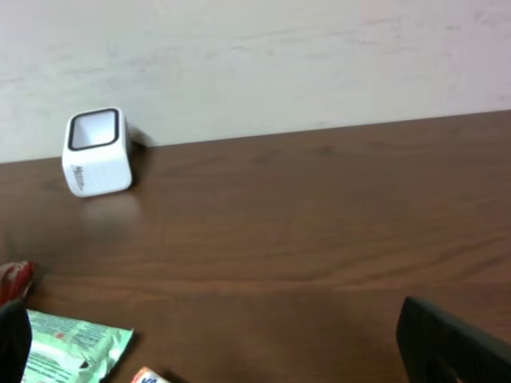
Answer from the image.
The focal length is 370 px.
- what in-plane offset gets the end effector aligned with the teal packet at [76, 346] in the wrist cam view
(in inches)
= left 3.8, down 5.3
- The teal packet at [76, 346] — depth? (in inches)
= 10.4
